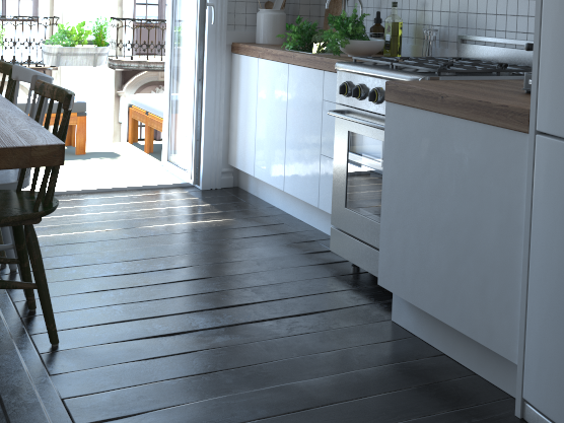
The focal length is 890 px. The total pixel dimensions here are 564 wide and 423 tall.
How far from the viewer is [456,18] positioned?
4.09 m

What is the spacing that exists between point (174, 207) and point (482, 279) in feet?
8.38

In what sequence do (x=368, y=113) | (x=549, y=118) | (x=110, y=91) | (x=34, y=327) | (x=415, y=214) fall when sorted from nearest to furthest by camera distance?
(x=549, y=118) → (x=415, y=214) → (x=34, y=327) → (x=368, y=113) → (x=110, y=91)

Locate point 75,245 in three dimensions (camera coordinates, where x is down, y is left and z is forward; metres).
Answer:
(0.14, 0.93, 4.23)

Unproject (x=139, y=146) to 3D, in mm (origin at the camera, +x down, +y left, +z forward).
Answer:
(-489, 1064, 6826)

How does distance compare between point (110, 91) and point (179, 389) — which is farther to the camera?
point (110, 91)

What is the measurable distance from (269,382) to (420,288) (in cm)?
59

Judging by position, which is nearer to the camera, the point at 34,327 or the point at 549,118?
the point at 549,118

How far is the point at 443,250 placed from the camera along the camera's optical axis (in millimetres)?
2913

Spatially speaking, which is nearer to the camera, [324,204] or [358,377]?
[358,377]

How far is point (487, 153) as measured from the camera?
8.71 feet

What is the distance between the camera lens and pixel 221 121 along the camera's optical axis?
537 cm

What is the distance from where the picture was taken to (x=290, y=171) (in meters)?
4.69

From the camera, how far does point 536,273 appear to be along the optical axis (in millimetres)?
2498

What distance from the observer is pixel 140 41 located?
12893mm

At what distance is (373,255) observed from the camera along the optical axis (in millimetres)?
3680

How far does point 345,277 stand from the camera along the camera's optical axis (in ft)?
12.7

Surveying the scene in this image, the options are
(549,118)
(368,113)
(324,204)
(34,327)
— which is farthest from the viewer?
(324,204)

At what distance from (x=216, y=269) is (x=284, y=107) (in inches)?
44.6

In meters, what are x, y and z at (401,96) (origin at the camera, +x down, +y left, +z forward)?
(-0.39, -0.41, 3.05)

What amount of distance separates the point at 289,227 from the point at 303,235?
0.17 m

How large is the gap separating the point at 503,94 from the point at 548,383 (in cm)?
88

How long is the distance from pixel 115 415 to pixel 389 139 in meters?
1.25
